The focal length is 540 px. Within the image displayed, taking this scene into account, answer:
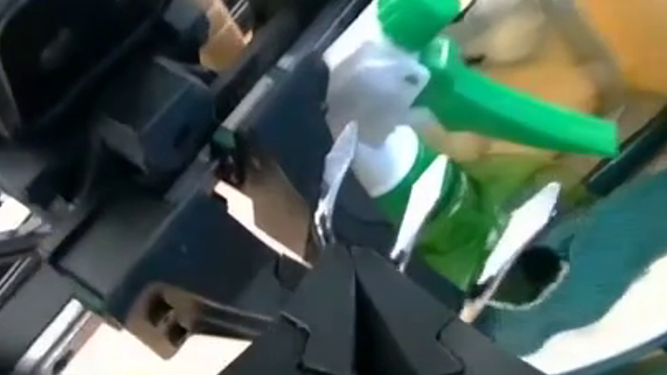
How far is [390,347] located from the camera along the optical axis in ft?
0.243

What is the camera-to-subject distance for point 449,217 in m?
0.139

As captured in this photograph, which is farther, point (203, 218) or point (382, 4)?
point (382, 4)

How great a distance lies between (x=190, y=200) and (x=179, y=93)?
0.071 ft

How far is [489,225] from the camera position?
143mm

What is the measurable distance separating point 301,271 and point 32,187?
56 millimetres

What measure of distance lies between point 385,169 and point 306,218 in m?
0.023

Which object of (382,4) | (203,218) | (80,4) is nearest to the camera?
(80,4)

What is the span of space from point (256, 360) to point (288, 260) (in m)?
0.051

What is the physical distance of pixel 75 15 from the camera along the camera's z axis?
8.4cm

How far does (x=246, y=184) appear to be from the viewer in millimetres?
123

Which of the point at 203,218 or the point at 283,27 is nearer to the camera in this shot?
the point at 203,218

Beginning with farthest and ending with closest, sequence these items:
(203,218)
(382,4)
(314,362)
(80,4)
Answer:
(382,4), (203,218), (80,4), (314,362)

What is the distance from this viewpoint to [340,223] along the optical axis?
119mm

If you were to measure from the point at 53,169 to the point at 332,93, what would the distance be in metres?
0.062

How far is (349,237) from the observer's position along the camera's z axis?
11.9cm

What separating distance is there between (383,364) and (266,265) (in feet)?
0.137

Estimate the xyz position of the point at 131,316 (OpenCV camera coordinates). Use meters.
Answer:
(-0.040, 0.025, 0.104)

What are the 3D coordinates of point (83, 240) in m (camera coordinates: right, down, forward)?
(-0.049, 0.010, 0.103)

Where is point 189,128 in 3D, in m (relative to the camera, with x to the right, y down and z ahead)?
(-0.030, -0.012, 0.109)

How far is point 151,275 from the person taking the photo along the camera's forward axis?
101 millimetres

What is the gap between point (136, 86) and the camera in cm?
10.5

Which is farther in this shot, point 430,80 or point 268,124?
point 430,80
